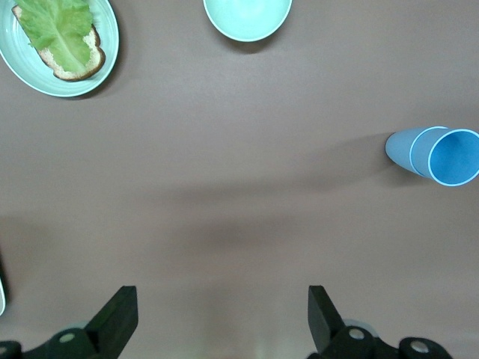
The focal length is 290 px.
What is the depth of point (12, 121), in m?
0.510
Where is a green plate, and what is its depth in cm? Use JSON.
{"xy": [20, 56], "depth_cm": 48.0}
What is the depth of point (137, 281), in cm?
58.3
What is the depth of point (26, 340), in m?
0.612
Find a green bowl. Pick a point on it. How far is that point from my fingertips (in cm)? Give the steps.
Where the fingertips would meet: pixel (223, 292), depth ≈ 16.4 cm
Green bowl: pixel (243, 20), depth ≈ 46.7 cm
Forward = object depth - fingertip depth = 46.7 - 16.4 = 30.3 cm
Right of the fingertips ≈ 1.3 cm
Down from the fingertips ≈ -32.5 cm
Distance = √(forward² + right² + down²) = √(30.3² + 1.3² + (-32.5)²) = 44.5 cm
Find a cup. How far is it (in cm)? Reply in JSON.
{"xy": [439, 153], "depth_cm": 46.8}
